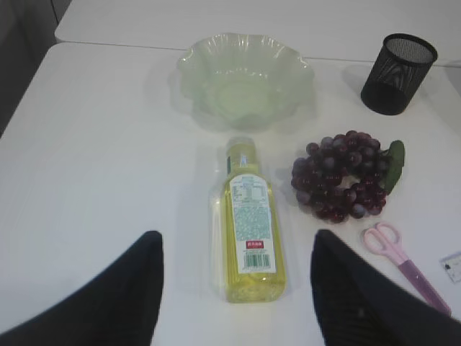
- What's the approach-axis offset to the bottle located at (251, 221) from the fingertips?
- It's 22.4 cm.
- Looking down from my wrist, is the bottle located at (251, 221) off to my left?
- No
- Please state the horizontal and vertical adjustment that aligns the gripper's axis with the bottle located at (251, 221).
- Move 1.8 cm right and 12.0 cm down.
